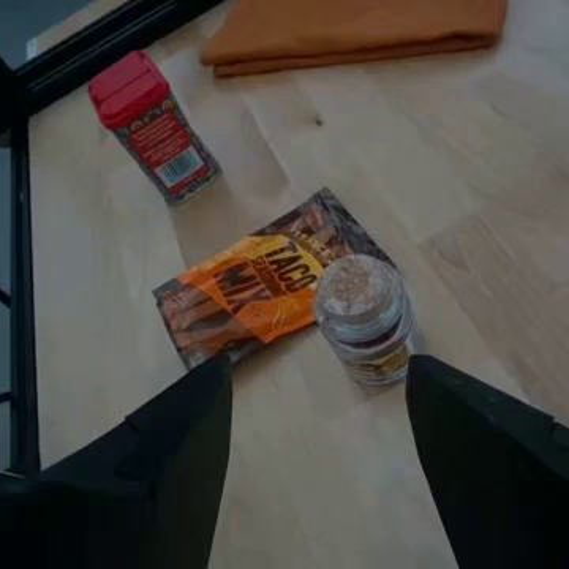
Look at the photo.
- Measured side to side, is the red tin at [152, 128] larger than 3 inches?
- no
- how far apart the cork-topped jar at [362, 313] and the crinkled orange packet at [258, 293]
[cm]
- approximately 9.2 centimeters
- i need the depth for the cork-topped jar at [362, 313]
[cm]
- approximately 20.4 centimeters
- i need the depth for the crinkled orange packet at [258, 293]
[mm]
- approximately 285 millimeters
